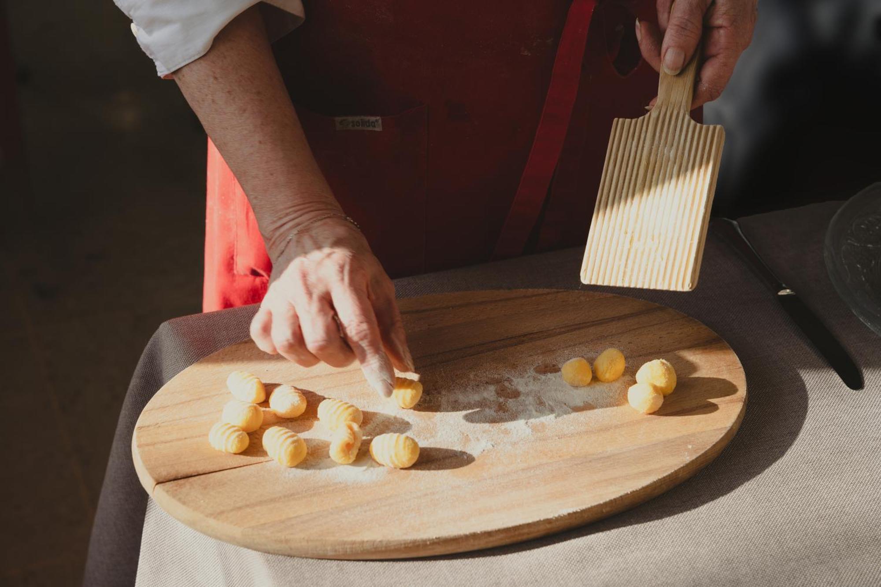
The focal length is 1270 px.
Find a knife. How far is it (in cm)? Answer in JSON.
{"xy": [794, 306], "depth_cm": 101.7}
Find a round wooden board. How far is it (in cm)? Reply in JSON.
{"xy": [458, 426], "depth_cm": 88.8}
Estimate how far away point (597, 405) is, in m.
0.905
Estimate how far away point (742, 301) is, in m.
1.043
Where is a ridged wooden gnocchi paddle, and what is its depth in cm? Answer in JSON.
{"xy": [655, 194], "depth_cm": 90.3}
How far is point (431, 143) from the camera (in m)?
1.072
